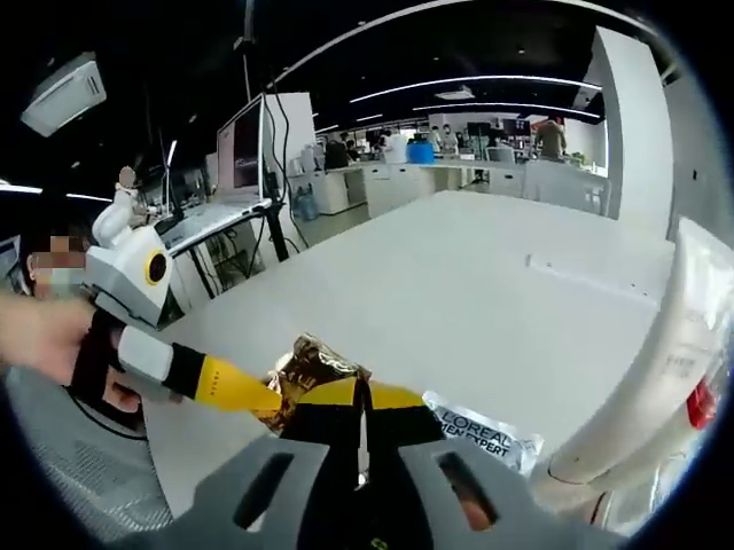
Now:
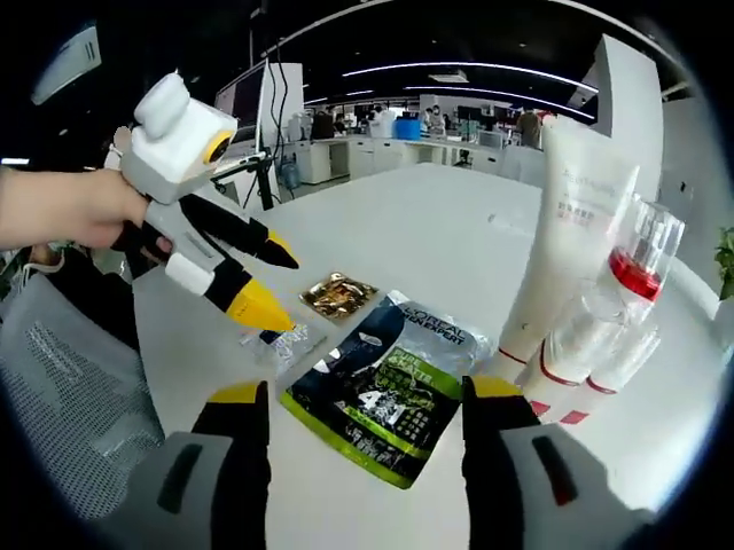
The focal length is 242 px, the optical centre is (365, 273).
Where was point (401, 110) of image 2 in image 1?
[413, 132]
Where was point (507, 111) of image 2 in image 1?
[516, 122]
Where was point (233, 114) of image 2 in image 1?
[234, 154]
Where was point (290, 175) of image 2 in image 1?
[307, 207]
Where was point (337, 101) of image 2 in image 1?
[348, 127]
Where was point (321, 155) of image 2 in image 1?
[337, 184]
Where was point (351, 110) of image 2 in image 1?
[363, 136]
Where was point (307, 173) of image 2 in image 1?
[325, 204]
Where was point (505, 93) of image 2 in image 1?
[511, 103]
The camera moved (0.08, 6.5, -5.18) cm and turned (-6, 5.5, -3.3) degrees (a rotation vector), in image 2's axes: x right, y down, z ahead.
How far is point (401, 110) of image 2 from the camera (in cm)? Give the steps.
Same point in image 1: (413, 132)
Lens distortion: too large to triangulate
Depth: about 445.9 cm
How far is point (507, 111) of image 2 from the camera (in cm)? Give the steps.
Same point in image 1: (516, 122)
Lens distortion: too large to triangulate
Depth: about 316.5 cm
